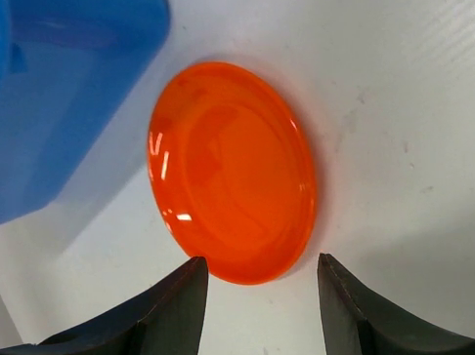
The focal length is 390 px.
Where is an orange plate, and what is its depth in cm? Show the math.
Position in the image: (231, 168)
Endpoints: (195, 64), (267, 280)
Size in the image = sqrt((267 - 195)^2 + (280 - 64)^2) = 228 px
Physical size ≈ 14.7 cm
Distance = focal length * physical size / size in the image = 390 * 14.7 / 228 = 25.1 cm
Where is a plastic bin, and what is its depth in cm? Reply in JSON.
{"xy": [64, 43], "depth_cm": 20.7}
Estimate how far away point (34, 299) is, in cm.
61.2
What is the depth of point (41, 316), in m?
0.616
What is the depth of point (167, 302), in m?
0.095
